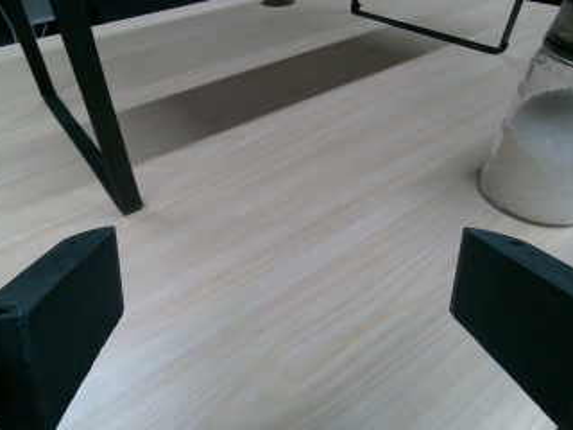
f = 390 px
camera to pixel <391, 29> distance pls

67.4 centimeters

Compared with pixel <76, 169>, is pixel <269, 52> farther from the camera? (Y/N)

Y

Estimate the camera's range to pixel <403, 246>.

29.5 centimeters

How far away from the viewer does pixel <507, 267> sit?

8.8 centimeters

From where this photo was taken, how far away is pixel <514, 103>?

30.1 centimeters

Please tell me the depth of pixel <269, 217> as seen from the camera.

31.5 centimeters

